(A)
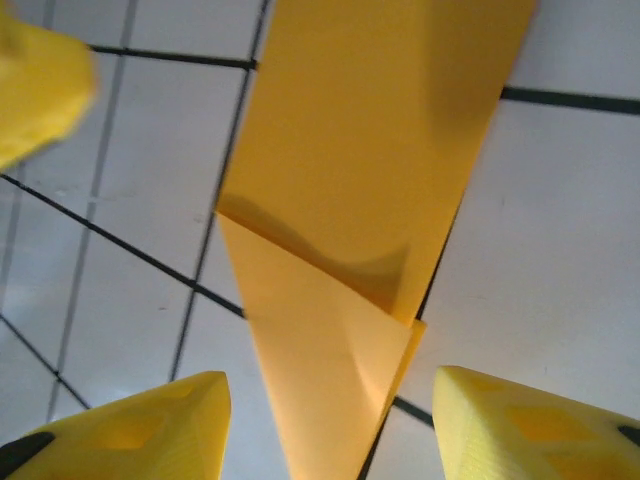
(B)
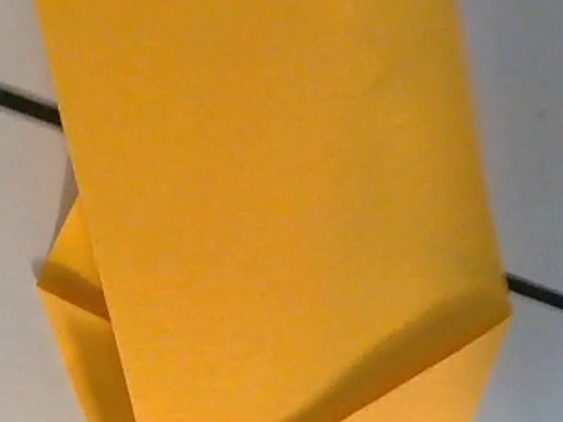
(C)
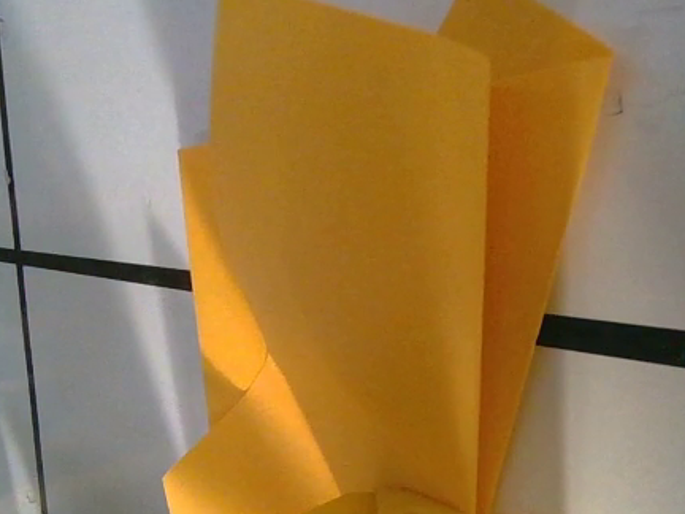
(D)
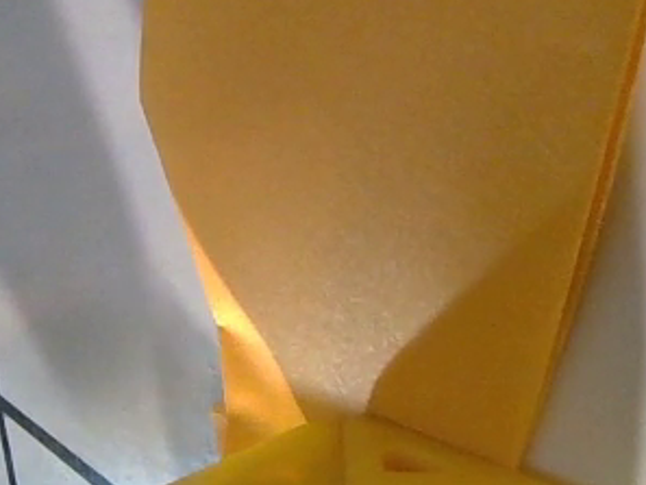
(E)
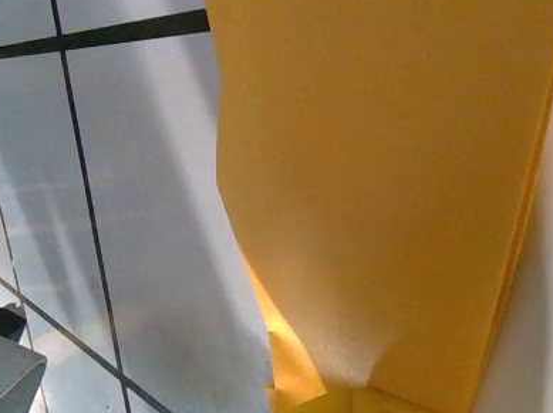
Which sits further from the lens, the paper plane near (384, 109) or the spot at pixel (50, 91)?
The spot at pixel (50, 91).
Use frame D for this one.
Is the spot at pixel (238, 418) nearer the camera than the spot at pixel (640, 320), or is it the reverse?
The spot at pixel (640, 320).
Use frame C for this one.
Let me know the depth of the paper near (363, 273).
83 millimetres.
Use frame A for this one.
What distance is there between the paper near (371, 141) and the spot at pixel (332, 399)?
91 millimetres.
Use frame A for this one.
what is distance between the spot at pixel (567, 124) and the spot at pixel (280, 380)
127 millimetres.
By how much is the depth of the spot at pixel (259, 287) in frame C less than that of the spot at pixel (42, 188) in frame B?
29 millimetres.
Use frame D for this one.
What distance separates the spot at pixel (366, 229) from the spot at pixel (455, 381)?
16 millimetres.
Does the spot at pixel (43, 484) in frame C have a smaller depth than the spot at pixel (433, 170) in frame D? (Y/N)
N.
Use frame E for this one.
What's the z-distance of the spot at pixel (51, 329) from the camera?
230 millimetres.
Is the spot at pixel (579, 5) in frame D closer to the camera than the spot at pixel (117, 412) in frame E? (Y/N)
Y.
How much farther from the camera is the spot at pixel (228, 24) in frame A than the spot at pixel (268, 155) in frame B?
40 millimetres.
